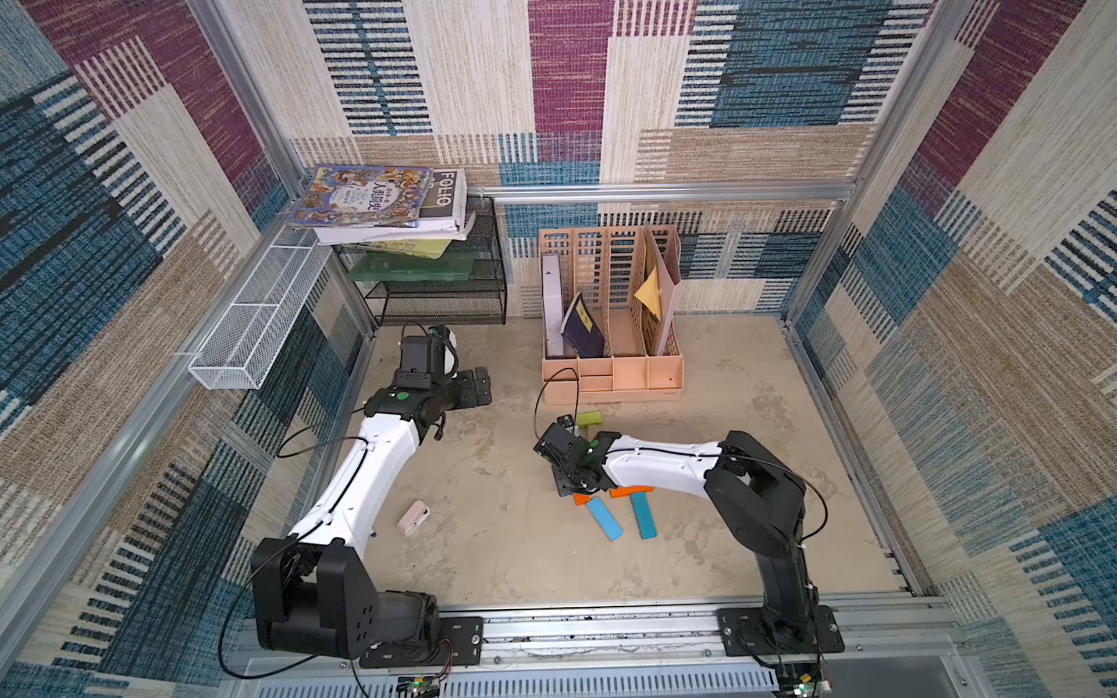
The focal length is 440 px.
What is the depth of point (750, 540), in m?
0.520
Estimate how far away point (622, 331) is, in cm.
119.2
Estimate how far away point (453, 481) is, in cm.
93.8
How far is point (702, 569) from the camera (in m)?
0.826
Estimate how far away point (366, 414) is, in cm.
56.4
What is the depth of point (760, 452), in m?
0.535
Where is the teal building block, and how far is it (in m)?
(646, 524), 0.876 m
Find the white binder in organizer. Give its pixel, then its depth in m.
(551, 262), 1.065 m
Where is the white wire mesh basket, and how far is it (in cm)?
(243, 345), 72.1 cm
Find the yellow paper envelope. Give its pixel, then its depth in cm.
(647, 293), 92.5 cm
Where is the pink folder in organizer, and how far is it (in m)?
(665, 242), 1.089 m
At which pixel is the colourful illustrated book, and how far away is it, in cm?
(349, 196), 82.9 cm
